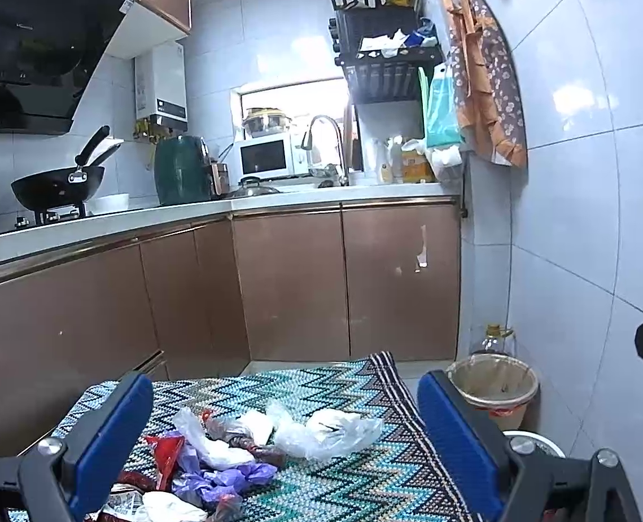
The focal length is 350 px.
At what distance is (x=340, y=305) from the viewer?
4.506 feet

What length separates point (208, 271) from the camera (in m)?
1.163

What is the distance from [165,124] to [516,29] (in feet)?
5.362

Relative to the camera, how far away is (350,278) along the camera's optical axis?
4.413 ft

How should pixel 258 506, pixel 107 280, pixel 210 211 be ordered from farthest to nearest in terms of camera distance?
pixel 210 211, pixel 107 280, pixel 258 506

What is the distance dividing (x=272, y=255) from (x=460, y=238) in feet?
2.420

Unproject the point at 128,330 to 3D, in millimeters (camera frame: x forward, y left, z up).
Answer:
(726, 459, -166)

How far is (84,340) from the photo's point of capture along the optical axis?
0.580m

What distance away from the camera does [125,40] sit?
115.8cm

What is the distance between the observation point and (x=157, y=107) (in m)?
1.478

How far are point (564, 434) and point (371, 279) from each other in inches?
35.37

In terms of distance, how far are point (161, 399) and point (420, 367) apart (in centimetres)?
111.0

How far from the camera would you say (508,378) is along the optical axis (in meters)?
0.918

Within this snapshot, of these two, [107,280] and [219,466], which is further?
[107,280]

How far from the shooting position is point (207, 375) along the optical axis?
109.7cm

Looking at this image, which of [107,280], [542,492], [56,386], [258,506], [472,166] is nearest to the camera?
[542,492]

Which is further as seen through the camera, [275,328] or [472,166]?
[275,328]

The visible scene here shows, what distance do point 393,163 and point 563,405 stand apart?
136.2 centimetres

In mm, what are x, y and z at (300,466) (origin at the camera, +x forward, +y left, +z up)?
(379, 22, -256)

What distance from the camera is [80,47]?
81.0cm

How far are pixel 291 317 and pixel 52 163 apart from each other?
1.167 metres

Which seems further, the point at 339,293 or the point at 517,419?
the point at 339,293

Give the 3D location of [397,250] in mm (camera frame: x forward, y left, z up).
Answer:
(1295, -289, 39)
